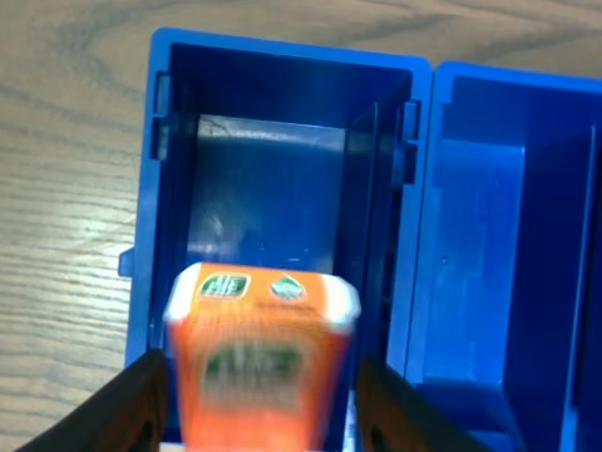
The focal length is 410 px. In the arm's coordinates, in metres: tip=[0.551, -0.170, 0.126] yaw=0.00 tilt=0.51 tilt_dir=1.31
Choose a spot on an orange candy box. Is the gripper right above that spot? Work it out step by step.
Orange candy box: pixel (261, 338)
Going straight down, the gripper lands at: (254, 377)
Gap right in the image: about -0.001 m
Gap up in the image: about 0.015 m
Image right, in the arm's axes = (cos(yaw), sin(yaw)) = (cos(0.00), sin(0.00)) = (1.000, 0.000)
Image up, in the arm's axes = (-sin(yaw), cos(yaw)) = (0.000, 1.000)
Move = gap right * image right + gap up * image up = -0.001 * (1.000, 0.000) + 0.015 * (0.000, 1.000) = (-0.001, 0.015) m
Target = tip + move = (0.551, -0.170) + (-0.001, 0.015) = (0.550, -0.155) m
Length of the move = sqrt((-0.001)^2 + 0.015^2) = 0.015 m
Lined up (within 0.02 m)? 0.015 < 0.02, so yes
